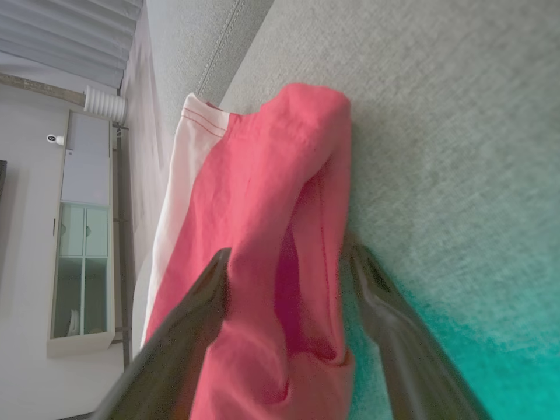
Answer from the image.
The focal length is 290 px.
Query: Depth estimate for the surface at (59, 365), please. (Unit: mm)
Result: 1791
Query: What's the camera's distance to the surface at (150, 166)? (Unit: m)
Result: 2.005
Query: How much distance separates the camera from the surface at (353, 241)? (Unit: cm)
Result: 10.3
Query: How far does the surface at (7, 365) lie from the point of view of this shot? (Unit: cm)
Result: 165.1
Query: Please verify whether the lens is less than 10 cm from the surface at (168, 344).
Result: Yes
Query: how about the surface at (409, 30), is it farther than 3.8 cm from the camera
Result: Yes
